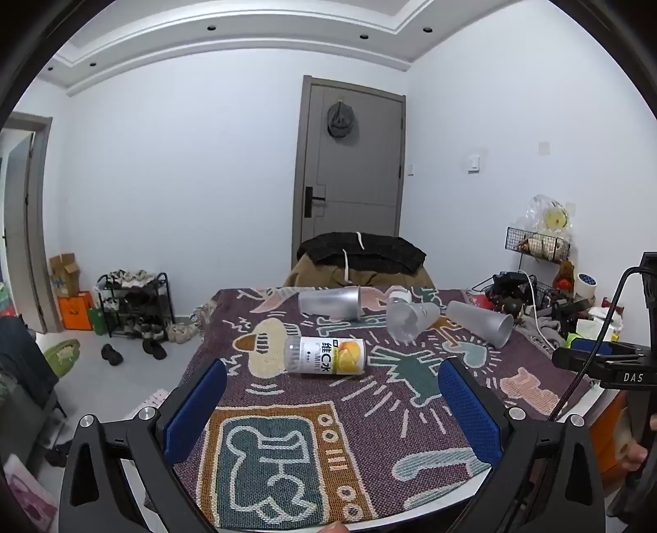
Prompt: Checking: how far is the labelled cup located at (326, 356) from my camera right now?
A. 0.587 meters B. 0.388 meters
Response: B.

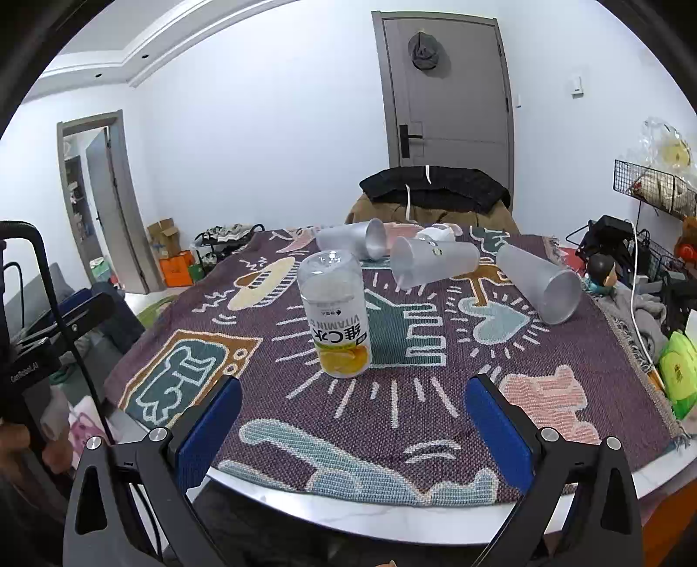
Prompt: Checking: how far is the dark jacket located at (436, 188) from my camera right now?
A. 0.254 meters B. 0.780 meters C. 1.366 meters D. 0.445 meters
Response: B.

